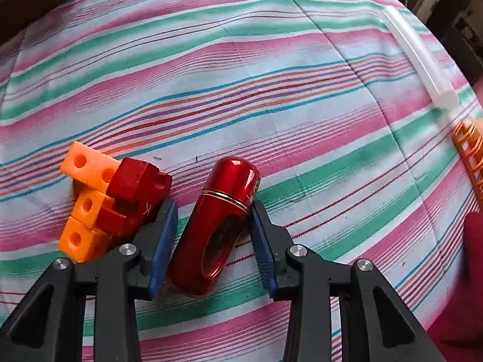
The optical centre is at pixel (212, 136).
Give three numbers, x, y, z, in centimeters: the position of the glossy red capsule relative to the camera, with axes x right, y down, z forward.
0.3, 3.6, 9.6
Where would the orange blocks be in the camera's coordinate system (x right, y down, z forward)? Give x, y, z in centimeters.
-6.6, 3.3, 10.1
